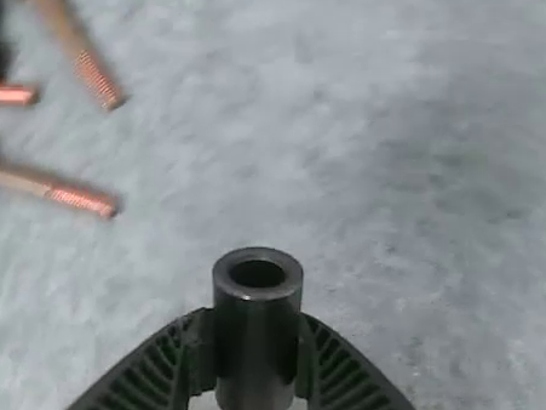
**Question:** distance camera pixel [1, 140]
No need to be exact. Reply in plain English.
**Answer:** From the viewpoint of this photo, pixel [1, 140] is 26 centimetres away.

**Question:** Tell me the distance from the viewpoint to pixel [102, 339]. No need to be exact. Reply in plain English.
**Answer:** Pixel [102, 339] is at a depth of 25 centimetres.

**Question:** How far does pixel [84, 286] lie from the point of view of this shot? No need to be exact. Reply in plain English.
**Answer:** Pixel [84, 286] has a depth from the camera of 25 centimetres.

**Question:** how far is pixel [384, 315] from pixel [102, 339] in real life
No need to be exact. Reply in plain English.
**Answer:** The direct distance between pixel [102, 339] and pixel [384, 315] works out to 13 centimetres.

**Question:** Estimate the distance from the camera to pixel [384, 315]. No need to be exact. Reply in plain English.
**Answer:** Along the camera's viewing axis, pixel [384, 315] is 25 centimetres out.

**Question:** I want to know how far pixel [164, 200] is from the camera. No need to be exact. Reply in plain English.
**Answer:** The depth at pixel [164, 200] is 26 centimetres.

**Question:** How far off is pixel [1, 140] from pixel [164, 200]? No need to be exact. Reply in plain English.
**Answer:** Pixel [1, 140] lies at a distance from pixel [164, 200] of about 8 centimetres.

